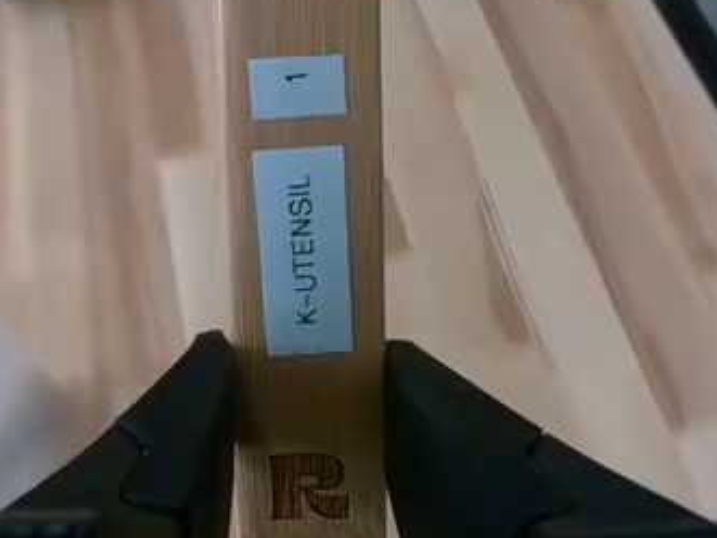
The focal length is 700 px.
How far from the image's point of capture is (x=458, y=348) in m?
0.375

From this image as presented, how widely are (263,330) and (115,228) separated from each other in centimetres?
34.3

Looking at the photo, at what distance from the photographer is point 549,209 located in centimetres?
40.4

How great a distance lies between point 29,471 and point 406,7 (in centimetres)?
36.5

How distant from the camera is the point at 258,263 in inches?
3.83

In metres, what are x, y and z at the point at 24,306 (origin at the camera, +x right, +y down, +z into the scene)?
(-0.199, 0.023, 0.394)

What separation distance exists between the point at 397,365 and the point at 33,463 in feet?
1.068

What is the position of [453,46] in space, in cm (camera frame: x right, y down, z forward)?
(5.8, -13.9, 45.2)

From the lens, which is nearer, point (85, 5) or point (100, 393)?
point (100, 393)

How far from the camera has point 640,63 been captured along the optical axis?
43.9 cm

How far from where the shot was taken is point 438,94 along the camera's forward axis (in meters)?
0.438

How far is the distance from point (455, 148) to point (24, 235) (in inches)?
10.56

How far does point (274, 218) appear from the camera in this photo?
3.82 inches

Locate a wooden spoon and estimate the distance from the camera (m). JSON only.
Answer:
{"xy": [297, 124], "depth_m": 0.096}

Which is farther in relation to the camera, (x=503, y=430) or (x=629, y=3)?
(x=629, y=3)

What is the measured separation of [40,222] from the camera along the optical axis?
416mm

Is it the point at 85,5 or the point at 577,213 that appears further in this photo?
the point at 85,5

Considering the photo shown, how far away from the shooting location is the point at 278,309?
9.8cm
